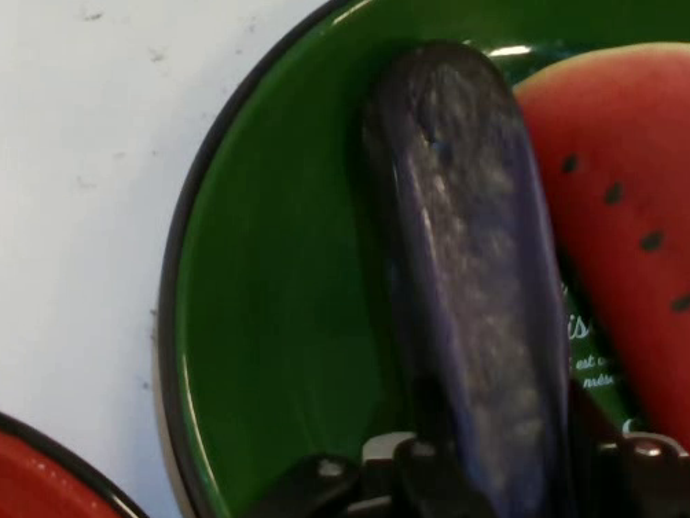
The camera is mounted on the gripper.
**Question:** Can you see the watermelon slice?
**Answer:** Yep.

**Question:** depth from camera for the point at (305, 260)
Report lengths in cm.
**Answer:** 24.0 cm.

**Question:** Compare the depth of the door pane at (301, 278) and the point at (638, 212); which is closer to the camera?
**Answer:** I can't tell, because I don't see any door pane.

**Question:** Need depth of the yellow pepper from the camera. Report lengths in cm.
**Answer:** No yellow pepper in view, so I can't say.

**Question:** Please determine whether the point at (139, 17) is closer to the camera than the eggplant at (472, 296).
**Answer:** Nope.

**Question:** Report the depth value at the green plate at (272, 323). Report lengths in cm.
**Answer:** 23.2 cm.

